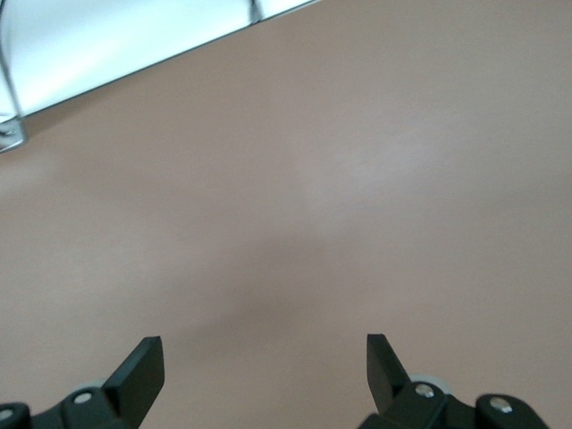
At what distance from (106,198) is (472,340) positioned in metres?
0.603

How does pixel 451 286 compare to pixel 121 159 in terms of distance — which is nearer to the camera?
pixel 451 286

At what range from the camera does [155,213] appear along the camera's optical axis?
1.809 feet

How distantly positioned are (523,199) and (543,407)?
0.959 feet

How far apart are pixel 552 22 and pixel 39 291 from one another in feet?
2.918

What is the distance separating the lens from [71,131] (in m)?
0.569

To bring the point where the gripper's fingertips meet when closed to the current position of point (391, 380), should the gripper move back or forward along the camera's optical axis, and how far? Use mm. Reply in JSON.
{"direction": "back", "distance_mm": 50}

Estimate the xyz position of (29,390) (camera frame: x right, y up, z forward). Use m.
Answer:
(-0.428, -0.288, 0.567)

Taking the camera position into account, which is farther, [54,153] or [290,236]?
[54,153]

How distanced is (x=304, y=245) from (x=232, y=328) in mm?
171

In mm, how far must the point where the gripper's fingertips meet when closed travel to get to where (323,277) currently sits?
366

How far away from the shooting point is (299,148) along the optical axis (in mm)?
527

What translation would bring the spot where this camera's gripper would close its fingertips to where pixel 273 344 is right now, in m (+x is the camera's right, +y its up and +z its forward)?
(-0.013, -0.137, 0.365)

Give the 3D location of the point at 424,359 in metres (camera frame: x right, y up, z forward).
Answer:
(0.199, -0.211, 0.503)

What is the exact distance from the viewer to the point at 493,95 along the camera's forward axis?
49.7 centimetres

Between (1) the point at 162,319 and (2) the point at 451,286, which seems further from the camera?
(1) the point at 162,319

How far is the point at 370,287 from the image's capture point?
20.26 inches

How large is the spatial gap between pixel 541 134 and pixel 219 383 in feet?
1.982

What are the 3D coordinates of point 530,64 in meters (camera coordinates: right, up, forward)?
(0.348, 0.217, 0.492)

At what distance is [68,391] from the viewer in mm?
558

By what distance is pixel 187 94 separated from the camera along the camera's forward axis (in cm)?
54.8

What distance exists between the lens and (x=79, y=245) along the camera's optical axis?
0.563 m

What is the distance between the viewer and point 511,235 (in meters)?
0.494

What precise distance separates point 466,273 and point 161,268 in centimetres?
46.3

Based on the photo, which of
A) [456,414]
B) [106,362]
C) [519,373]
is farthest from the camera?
[106,362]

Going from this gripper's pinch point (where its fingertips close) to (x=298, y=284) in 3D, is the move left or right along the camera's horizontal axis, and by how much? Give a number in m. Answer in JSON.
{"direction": "right", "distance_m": 0.026}

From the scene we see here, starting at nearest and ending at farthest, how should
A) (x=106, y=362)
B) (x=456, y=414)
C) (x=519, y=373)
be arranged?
(x=456, y=414), (x=519, y=373), (x=106, y=362)
